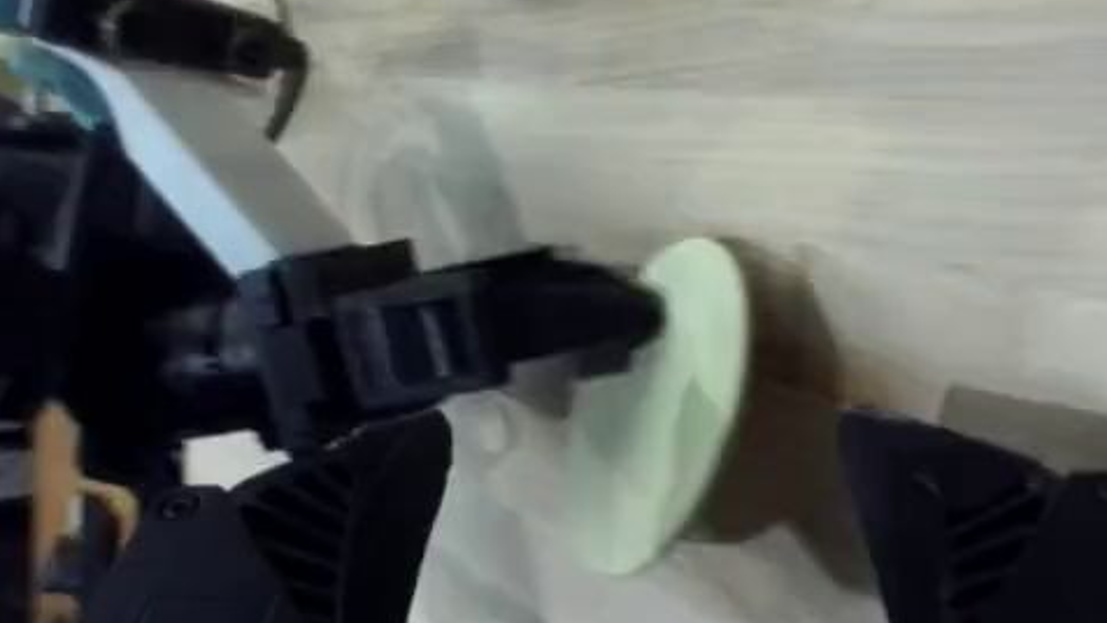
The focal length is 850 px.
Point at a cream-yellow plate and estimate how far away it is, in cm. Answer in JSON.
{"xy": [652, 426], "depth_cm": 27.7}
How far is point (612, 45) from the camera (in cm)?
32.9
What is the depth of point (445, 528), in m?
0.426
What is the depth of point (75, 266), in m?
0.308
